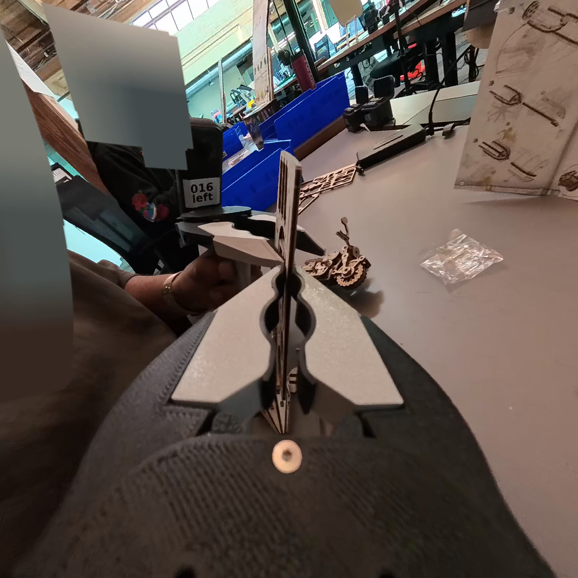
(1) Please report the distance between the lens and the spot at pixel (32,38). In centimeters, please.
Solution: ~385.5 cm
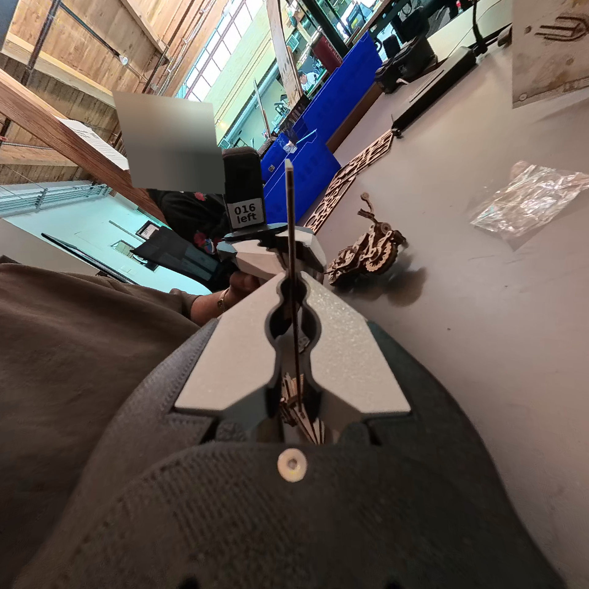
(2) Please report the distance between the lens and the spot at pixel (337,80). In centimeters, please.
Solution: ~72.6 cm
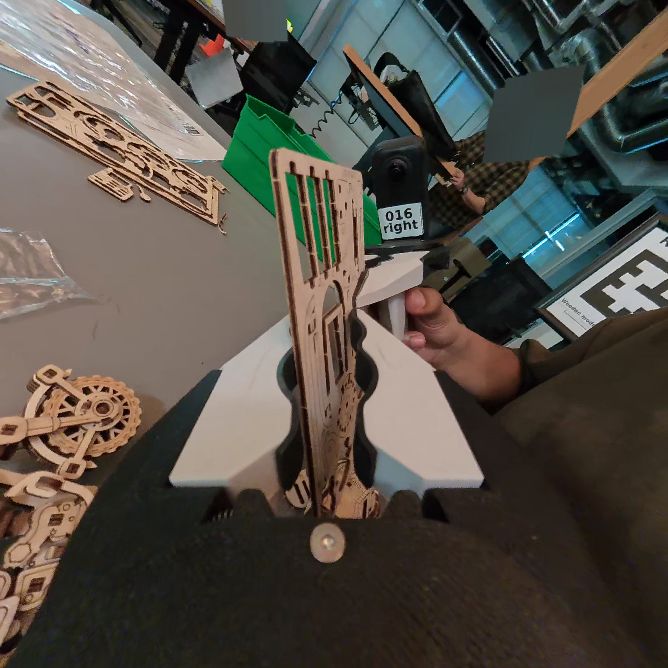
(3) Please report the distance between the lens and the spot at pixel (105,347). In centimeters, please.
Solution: ~17.4 cm
